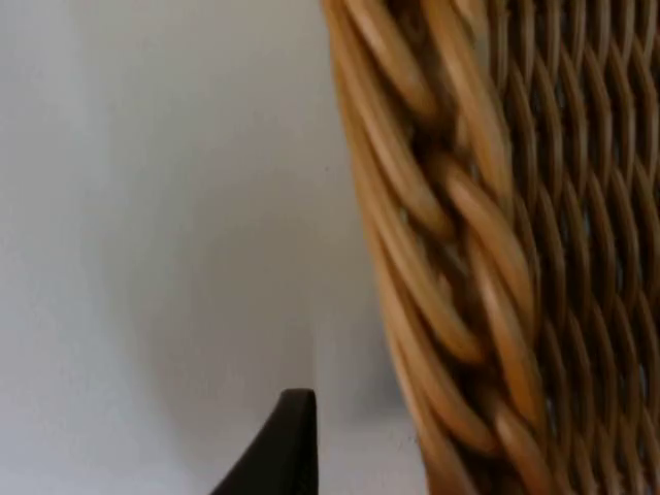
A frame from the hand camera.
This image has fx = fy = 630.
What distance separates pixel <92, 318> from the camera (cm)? Roughly 11.8 centimeters from the viewpoint.
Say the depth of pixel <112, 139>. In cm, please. It's 11.7 centimeters away.
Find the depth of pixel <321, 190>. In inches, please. It's about 5.1 inches away.
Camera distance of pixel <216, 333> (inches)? Looks like 4.9 inches.
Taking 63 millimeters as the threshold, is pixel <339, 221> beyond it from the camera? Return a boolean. True
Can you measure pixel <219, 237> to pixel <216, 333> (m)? Straight line: 0.019 meters.
